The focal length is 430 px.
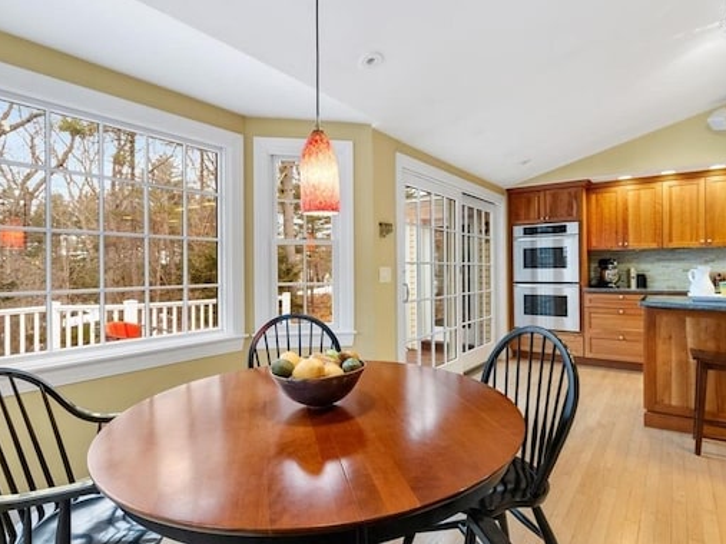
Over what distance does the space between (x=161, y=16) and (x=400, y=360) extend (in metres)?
2.78

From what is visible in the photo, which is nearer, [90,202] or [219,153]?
[90,202]

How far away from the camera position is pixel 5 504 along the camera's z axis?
980 millimetres

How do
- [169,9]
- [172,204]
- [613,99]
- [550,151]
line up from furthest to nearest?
1. [550,151]
2. [613,99]
3. [172,204]
4. [169,9]

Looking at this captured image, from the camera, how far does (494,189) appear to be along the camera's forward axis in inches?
219

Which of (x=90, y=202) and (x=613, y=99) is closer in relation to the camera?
(x=90, y=202)

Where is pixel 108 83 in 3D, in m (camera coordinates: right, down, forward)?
(-1.39, -1.03, 2.38)

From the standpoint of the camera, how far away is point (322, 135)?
66.8 inches

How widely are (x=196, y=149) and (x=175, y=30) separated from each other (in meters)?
0.92

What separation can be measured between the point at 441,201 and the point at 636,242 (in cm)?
269

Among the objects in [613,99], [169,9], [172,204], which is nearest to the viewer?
[169,9]

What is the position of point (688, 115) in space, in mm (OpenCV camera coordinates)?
(3487, -1680, 4662)

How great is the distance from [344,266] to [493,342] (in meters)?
3.27

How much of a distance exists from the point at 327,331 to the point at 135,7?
67.6 inches

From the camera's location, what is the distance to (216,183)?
2999 mm

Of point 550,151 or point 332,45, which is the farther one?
point 550,151

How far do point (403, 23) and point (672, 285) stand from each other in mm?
4992

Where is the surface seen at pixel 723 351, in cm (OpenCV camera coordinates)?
(256, 56, 306)

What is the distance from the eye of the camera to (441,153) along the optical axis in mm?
4157

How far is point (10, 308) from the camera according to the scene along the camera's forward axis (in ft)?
7.03

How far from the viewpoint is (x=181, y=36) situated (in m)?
2.12

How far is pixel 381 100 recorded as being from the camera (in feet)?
9.62

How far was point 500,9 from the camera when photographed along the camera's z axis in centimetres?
233
